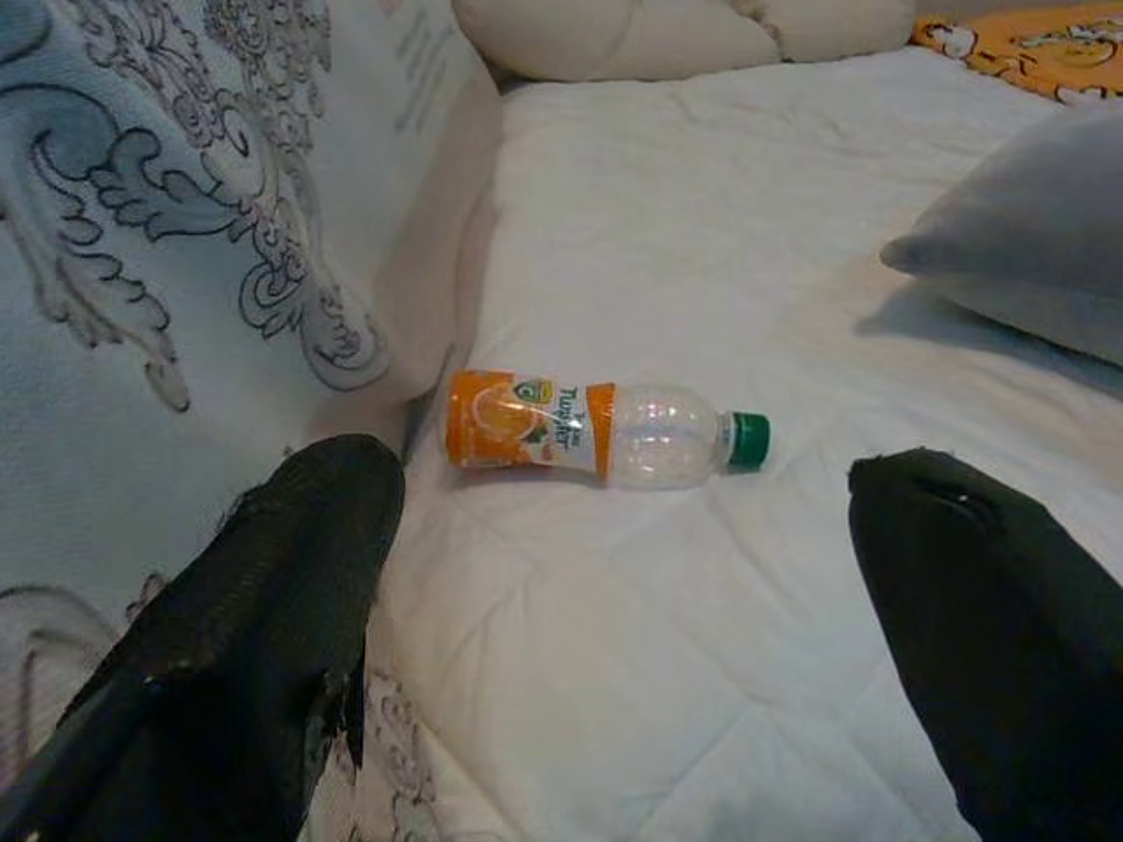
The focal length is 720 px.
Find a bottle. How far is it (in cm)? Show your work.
Pixel: (641, 437)
Edge pixels: (446, 420), (768, 445)
Size in pixels = √((768 - 446)² + (445 - 420)²) = 323 px
Actual size ≈ 17.6 cm
Depth = focal length × actual size / size in pixels = 720 × 17.6 / 323 = 39.2 cm
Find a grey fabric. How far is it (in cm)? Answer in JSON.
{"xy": [1023, 241], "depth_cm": 42.6}
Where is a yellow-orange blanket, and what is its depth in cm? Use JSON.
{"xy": [1058, 53], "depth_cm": 101.8}
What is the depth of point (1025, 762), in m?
0.066
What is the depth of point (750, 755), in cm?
29.6
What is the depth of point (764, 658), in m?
0.320
